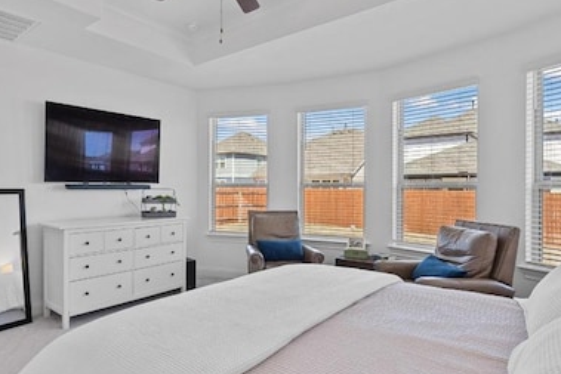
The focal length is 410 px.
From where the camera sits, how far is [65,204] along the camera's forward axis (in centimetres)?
383

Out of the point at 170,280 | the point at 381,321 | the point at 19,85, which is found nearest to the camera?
the point at 381,321

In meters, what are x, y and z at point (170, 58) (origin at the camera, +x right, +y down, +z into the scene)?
(-1.11, -1.29, 4.00)

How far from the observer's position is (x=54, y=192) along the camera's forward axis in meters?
3.72

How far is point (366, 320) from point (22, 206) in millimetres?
3182

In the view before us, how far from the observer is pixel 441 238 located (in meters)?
3.75

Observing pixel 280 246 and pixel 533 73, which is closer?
pixel 533 73

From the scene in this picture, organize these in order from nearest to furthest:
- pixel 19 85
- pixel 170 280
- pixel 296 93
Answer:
1. pixel 19 85
2. pixel 170 280
3. pixel 296 93

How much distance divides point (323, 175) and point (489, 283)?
232 cm

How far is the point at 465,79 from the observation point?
409cm

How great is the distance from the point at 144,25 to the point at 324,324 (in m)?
3.24

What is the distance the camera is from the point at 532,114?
12.2 feet

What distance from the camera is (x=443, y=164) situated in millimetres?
4362

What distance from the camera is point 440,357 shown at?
1.38 metres

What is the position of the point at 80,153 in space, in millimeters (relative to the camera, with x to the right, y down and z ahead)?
(-2009, -341, 3858)

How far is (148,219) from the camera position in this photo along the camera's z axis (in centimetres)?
410

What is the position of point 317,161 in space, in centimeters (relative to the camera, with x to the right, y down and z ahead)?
(41, -30, 510)

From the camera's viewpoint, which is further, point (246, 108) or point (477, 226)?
point (246, 108)

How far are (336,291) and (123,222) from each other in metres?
2.49

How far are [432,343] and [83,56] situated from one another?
151 inches

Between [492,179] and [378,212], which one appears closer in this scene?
[492,179]

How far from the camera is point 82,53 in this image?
12.2 ft

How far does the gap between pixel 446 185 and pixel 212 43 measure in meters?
2.71
